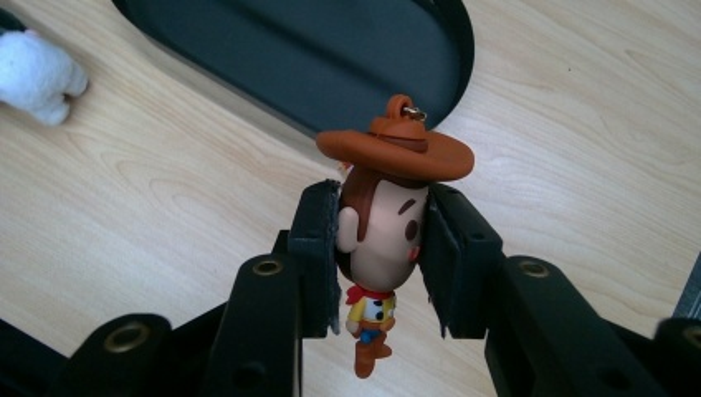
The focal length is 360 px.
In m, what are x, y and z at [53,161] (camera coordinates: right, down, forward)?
(-0.228, -0.028, 0.275)

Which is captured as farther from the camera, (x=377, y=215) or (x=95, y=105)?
(x=95, y=105)

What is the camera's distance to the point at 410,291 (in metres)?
0.27

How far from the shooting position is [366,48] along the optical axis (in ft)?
0.95

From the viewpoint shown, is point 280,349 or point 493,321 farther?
point 493,321

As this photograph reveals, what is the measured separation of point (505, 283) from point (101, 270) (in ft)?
0.97

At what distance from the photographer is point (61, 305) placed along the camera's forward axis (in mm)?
264

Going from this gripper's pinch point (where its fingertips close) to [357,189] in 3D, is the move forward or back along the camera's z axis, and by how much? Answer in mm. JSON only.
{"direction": "back", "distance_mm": 21}

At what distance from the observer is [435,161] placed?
0.266ft

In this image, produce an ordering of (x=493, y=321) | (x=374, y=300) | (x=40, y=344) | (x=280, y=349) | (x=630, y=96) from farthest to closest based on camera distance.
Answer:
(x=630, y=96) → (x=40, y=344) → (x=374, y=300) → (x=493, y=321) → (x=280, y=349)

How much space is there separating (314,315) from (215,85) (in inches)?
10.06

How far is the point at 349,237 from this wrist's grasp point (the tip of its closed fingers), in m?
0.02

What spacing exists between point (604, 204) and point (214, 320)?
31.6 cm

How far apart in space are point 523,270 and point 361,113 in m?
0.23

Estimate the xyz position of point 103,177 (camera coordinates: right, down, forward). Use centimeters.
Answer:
(-19.0, -1.6, 27.5)

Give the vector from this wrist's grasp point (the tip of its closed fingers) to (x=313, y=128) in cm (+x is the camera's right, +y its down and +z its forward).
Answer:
(-3.7, -6.1, 16.6)

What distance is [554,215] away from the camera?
282 mm

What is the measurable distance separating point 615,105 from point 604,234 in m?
0.11

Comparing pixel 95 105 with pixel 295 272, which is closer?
pixel 295 272

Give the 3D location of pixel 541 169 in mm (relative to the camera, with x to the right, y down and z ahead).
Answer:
(153, -23, 286)

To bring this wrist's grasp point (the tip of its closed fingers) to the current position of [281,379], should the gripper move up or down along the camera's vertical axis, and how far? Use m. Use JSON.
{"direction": "down", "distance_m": 0.017}

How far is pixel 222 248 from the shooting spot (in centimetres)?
27.2

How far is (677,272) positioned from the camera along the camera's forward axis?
0.28m

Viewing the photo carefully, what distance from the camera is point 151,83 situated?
11.15 inches

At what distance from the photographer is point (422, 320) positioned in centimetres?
27.1

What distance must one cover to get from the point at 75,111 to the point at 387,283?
12.02 inches

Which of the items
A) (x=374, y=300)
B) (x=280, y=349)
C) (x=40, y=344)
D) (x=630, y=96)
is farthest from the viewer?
(x=630, y=96)
